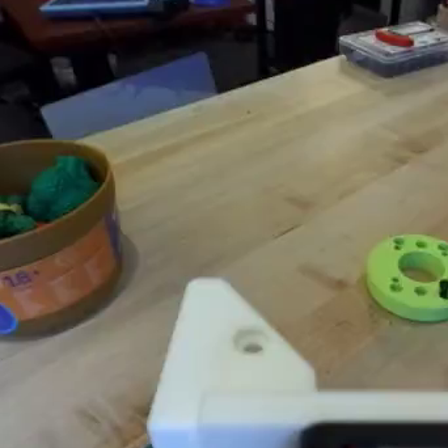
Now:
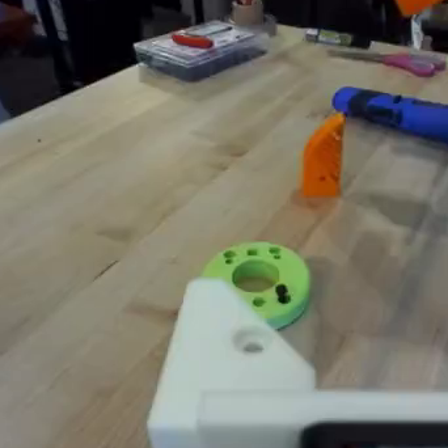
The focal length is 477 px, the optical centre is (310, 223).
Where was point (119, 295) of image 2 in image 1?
[295, 255]
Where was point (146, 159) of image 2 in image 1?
[333, 142]
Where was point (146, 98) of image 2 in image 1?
[341, 88]
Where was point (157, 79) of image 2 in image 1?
[355, 71]
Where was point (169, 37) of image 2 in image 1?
[373, 33]
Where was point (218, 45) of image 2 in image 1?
[417, 45]
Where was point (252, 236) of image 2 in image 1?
[422, 230]
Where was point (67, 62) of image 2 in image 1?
[268, 49]
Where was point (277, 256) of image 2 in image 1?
[445, 253]
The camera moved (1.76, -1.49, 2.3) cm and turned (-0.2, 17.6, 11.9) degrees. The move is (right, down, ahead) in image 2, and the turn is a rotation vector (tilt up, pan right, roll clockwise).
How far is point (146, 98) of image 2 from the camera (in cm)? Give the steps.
In image 1: (341, 88)
Lens distortion: small
Corrected for the turn = (341, 88) rotated by (0.2, -17.6, -11.9) degrees = (163, 93)
Shift in x = 163 - 146 = 17 px
Pixels from centre = 163 - 310 = -147 px
Depth = (focal length · move right - pixels from centre · move ahead) / shift = (477 · 1.76 - (-147) · 2.3) / 17 = (839.52 - (-338.1)) / 17 = 1177.62 / 17 = 69.3 cm
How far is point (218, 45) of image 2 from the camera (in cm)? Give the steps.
In image 1: (417, 45)
Lens distortion: small
Corrected for the turn = (417, 45) rotated by (0.2, -17.6, -11.9) degrees = (231, 42)
Shift in x = 231 - 218 = 13 px
Pixels from centre = 231 - 310 = -79 px
Depth = (focal length · move right - pixels from centre · move ahead) / shift = (477 · 1.76 - (-79) · 2.3) / 13 = (839.52 - (-181.7)) / 13 = 1021.22 / 13 = 78.6 cm
